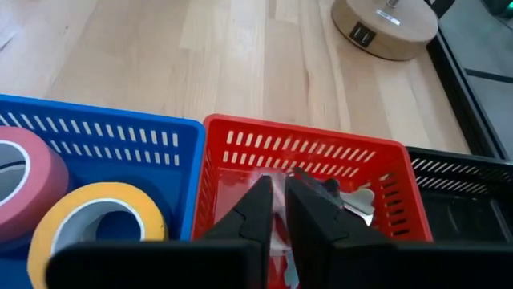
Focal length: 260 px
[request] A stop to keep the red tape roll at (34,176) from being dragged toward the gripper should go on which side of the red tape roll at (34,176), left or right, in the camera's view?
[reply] Right.
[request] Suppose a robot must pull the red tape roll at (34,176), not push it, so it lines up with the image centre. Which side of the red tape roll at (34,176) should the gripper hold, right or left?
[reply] Right.
